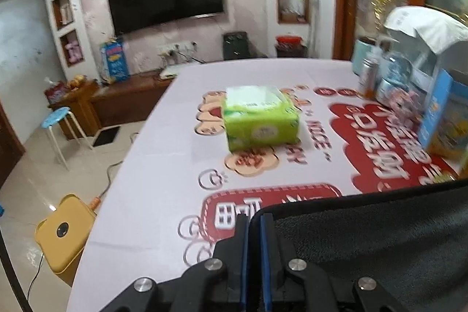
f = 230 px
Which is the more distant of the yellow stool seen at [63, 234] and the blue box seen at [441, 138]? The yellow stool
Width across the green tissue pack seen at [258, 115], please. 138 millimeters
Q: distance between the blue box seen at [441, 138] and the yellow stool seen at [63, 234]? 1198 millimeters
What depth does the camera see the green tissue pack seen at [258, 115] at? 389 millimeters
